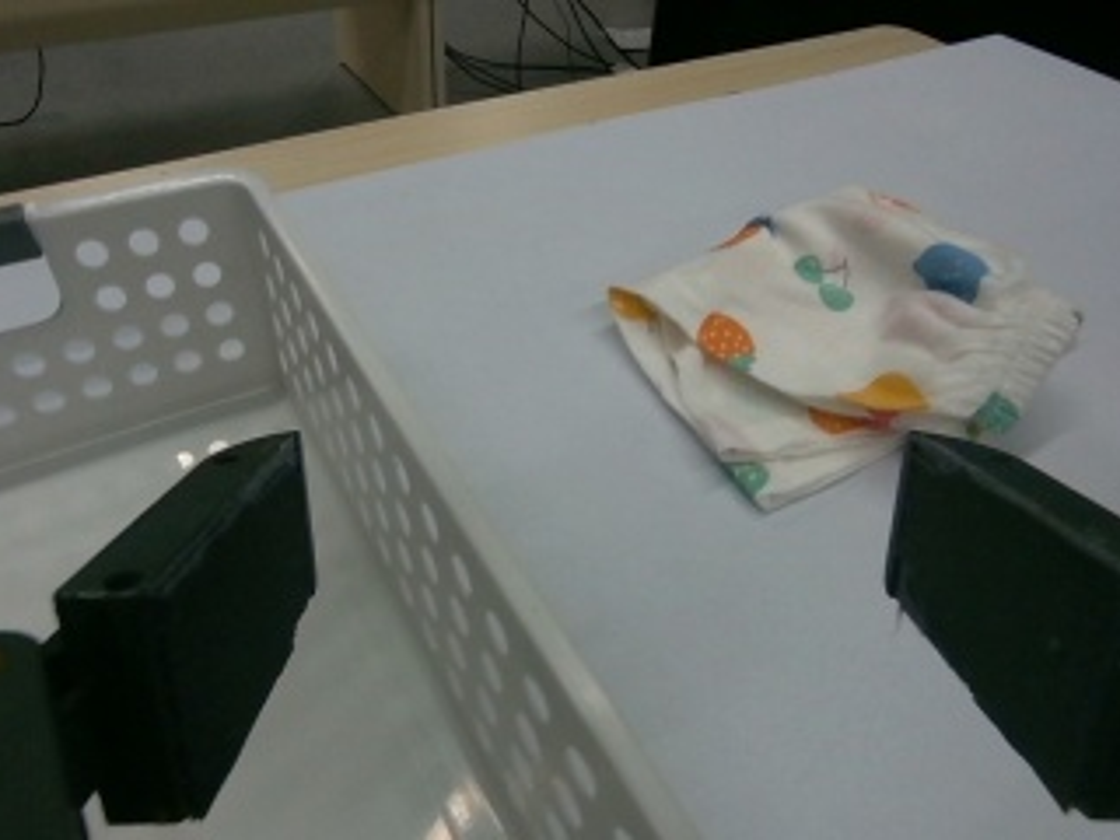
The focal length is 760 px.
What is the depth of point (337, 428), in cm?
21.9
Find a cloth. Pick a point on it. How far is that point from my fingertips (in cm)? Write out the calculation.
Where the fingertips would meet: at (611, 463), depth ≈ 11.2 cm
Cloth: at (855, 327), depth ≈ 30.4 cm
Forward = object depth − fingertip depth = 30.4 − 11.2 = 19.2 cm
Right of the fingertips ≈ 11.7 cm
Down from the fingertips ≈ -4.3 cm
Straight-line distance = √(forward² + right² + down²) = √(19.2² + 11.7² + (-4.3)²) = 22.9 cm
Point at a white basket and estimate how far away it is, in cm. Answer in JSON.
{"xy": [201, 323], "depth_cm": 25.5}
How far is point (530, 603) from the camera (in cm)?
13.6
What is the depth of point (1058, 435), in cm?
29.0
